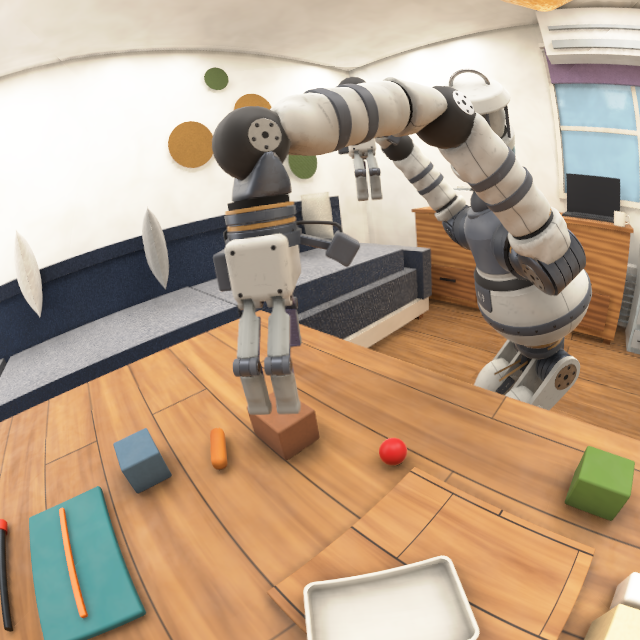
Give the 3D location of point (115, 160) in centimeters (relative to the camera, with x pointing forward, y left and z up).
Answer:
(190.1, 155.2, 121.1)

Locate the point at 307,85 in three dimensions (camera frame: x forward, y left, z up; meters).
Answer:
(2.826, 0.134, 2.511)

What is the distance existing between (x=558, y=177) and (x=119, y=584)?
3.261 meters

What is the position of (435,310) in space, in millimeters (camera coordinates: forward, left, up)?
(2753, -1029, 85)

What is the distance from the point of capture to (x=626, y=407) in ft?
3.826

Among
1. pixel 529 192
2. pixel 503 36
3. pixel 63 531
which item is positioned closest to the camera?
pixel 63 531

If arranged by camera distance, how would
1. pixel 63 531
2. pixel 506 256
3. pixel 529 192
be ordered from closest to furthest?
1. pixel 63 531
2. pixel 529 192
3. pixel 506 256

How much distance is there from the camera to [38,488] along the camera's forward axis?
0.331 meters

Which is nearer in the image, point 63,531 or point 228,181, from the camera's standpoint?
point 63,531

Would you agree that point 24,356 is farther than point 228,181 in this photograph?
No

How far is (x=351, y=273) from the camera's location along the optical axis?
2101 millimetres

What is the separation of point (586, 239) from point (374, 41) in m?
2.612

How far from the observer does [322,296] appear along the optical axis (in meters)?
1.972

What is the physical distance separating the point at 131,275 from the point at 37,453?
1.713 metres

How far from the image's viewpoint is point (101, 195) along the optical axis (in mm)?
1907

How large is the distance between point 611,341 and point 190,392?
2750mm

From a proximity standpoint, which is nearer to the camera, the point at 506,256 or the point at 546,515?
the point at 546,515

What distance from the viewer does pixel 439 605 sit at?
0.183m

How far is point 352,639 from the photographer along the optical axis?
167 mm

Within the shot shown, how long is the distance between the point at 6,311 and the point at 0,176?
3.344 ft

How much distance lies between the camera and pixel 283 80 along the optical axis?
103.70 inches

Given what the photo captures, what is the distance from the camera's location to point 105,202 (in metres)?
1.943

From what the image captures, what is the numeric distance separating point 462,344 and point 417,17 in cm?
274.7
